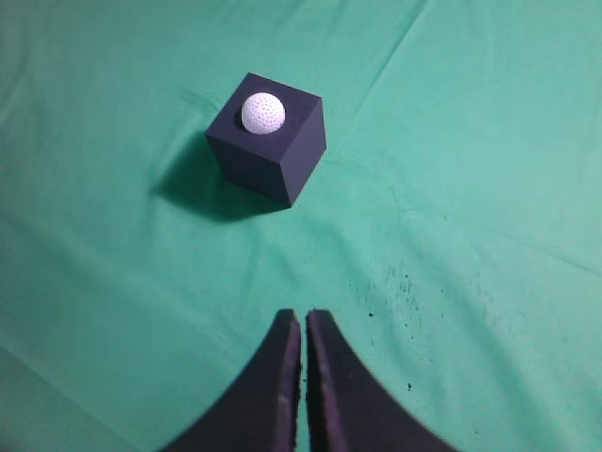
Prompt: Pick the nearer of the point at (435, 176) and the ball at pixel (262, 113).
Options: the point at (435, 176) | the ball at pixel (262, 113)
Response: the ball at pixel (262, 113)

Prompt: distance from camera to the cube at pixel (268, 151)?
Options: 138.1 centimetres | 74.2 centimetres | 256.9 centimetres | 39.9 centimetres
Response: 39.9 centimetres

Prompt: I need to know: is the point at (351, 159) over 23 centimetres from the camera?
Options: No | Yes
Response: Yes

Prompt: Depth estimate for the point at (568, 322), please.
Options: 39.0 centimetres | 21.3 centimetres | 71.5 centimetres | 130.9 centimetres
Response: 39.0 centimetres

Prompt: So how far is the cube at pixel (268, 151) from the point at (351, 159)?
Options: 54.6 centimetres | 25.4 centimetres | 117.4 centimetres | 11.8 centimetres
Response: 11.8 centimetres

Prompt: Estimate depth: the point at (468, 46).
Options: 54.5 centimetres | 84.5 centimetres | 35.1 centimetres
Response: 54.5 centimetres

